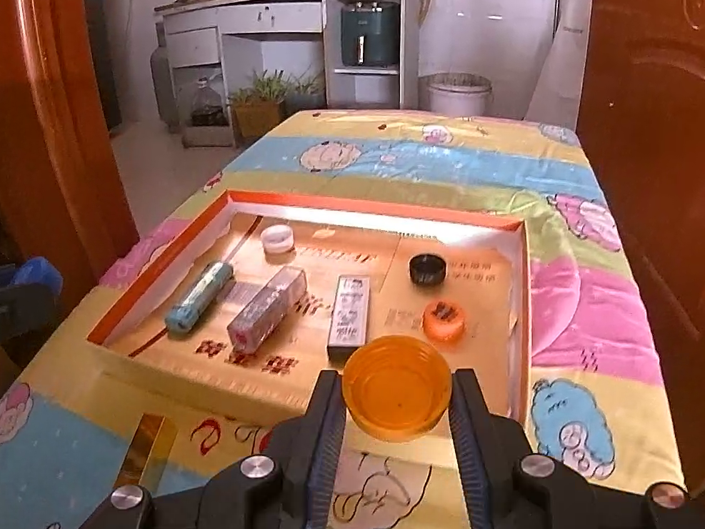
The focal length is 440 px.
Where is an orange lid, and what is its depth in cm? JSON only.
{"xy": [397, 381], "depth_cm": 11.8}
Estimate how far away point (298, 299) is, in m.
0.335
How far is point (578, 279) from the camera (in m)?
0.355
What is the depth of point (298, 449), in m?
0.086
